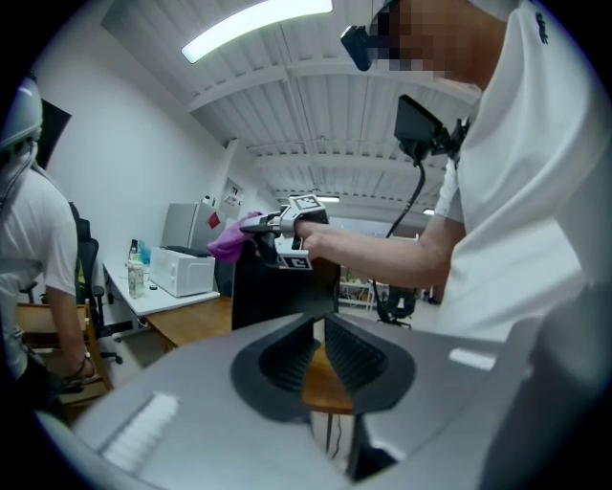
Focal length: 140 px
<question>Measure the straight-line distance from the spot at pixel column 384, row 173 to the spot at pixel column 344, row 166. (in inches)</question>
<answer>~35.1 inches</answer>
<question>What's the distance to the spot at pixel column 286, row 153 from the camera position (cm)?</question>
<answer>~226.5 centimeters</answer>
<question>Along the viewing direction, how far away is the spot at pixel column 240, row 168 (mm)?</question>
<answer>~2073 millimeters</answer>
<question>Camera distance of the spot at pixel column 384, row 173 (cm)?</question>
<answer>~238.0 centimeters</answer>
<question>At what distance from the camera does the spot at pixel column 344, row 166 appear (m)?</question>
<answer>~2.101 meters</answer>
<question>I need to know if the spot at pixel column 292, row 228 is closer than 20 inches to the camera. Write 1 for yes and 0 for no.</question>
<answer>1</answer>
